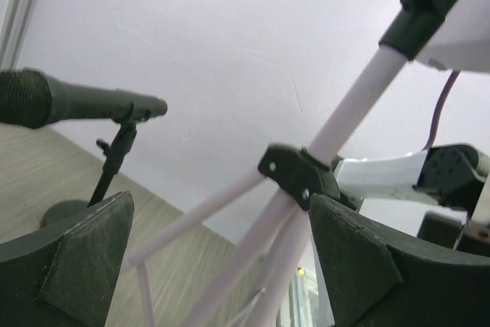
Query: What advance is still needed to bring the fingertips level with the microphone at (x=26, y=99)? I need it in cm.
Result: 10.3
Query: lateral offset of the microphone from the end effector's fingertips. I need it in cm.
Result: 14.8 left
